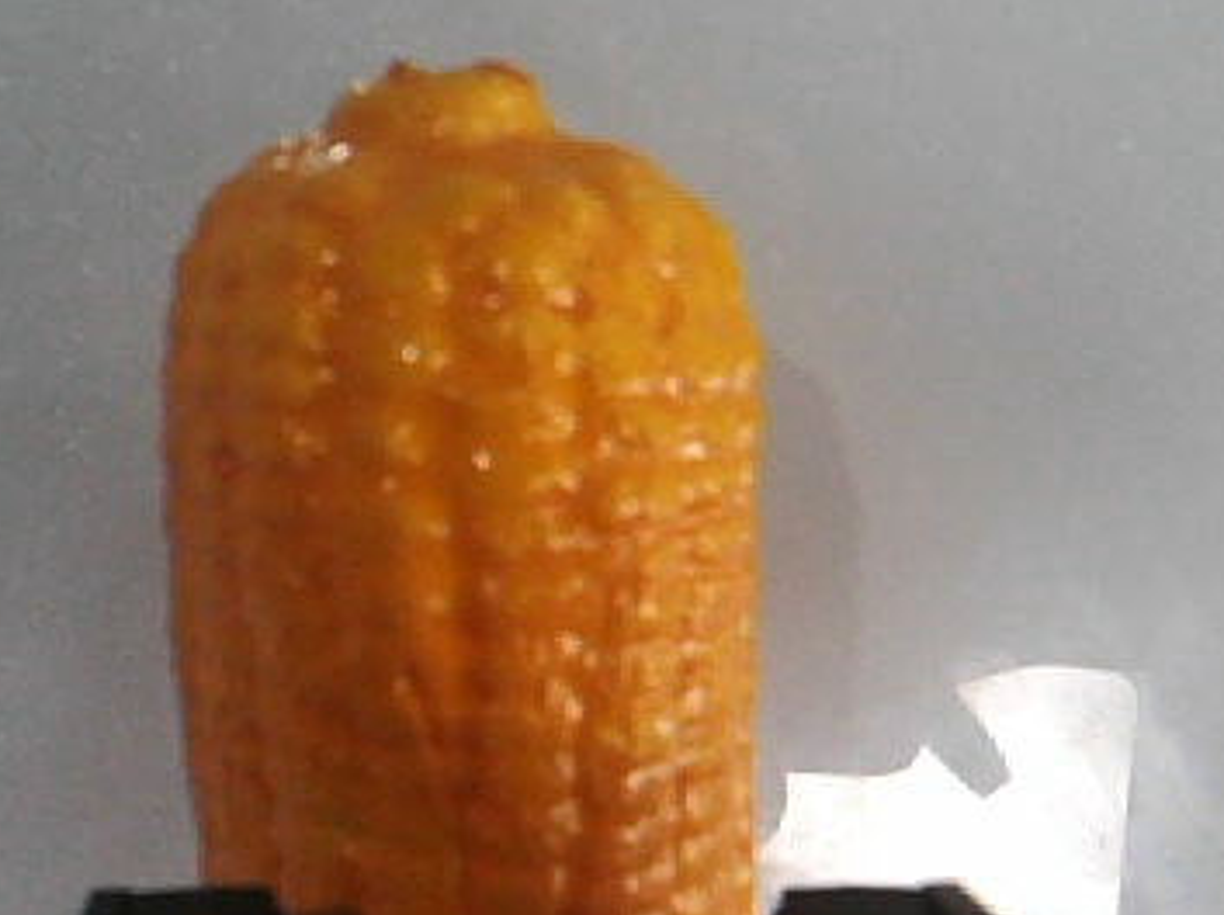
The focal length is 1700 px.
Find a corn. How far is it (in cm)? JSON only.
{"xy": [466, 355], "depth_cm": 11.7}
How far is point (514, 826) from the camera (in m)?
0.122
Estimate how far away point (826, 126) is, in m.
0.160
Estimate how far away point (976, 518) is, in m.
0.166
